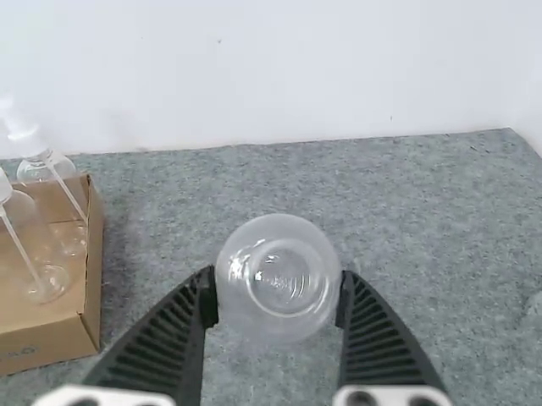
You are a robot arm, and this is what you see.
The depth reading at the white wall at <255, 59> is 42.8 cm.
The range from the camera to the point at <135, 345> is 9.1 cm.
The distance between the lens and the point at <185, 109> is 45.2 cm.
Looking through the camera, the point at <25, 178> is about 29.4 cm away.
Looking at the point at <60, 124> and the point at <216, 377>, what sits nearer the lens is the point at <216, 377>.
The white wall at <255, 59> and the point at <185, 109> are 10.1 cm apart.
